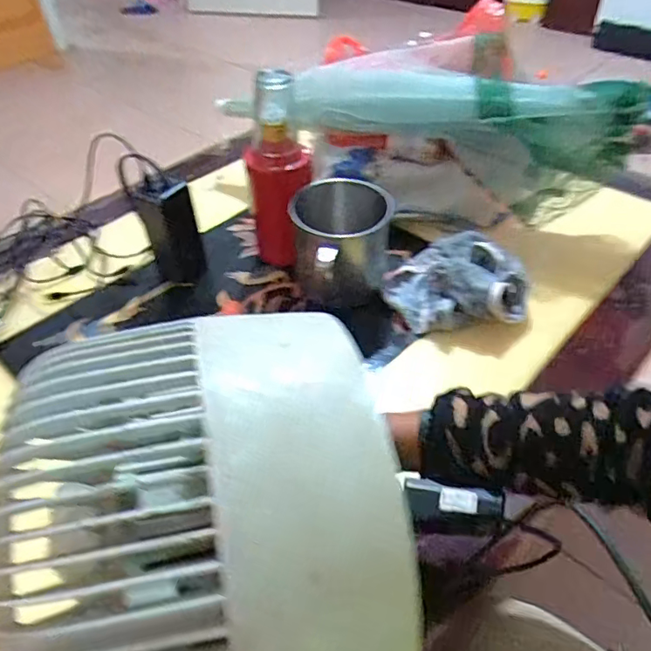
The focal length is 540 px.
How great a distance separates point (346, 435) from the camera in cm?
20.5

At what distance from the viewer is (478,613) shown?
0.450 metres

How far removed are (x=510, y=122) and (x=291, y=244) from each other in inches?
12.60

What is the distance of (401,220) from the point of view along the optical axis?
0.789 m

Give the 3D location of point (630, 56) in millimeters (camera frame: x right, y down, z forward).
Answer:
(1289, -1138, 2276)

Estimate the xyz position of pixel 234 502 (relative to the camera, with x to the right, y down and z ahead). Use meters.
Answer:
(-0.031, 0.061, 0.186)

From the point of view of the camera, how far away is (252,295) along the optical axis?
2.319 ft

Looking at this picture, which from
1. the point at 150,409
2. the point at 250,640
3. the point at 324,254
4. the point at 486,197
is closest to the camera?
the point at 250,640

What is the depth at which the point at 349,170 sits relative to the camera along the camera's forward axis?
786 millimetres

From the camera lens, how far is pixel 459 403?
1.302 feet

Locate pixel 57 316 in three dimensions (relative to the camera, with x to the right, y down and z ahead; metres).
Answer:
(-0.354, -0.012, 0.709)

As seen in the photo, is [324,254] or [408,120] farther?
[408,120]

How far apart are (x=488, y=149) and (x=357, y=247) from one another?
21.8cm

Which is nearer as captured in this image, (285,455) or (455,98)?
(285,455)

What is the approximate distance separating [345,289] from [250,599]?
0.535 metres

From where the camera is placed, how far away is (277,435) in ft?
0.656

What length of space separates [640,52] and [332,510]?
2843 mm

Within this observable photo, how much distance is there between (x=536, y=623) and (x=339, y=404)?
0.351m

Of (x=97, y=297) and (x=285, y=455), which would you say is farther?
(x=97, y=297)

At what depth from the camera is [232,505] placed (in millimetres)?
185

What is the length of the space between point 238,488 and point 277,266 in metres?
0.585

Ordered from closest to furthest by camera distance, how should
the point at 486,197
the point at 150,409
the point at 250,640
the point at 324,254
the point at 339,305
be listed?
the point at 250,640
the point at 150,409
the point at 324,254
the point at 339,305
the point at 486,197

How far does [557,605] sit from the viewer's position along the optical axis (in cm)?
84.7
